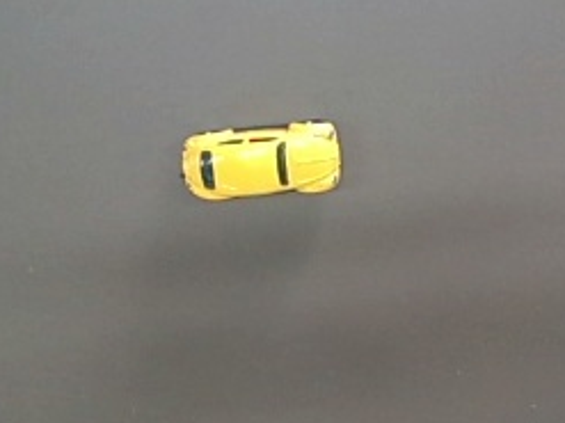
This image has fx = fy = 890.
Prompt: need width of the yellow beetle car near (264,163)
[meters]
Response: ~0.044 m

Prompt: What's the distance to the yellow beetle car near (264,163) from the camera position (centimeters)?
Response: ~57.8 cm

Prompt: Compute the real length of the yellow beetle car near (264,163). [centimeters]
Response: ~10.7 cm

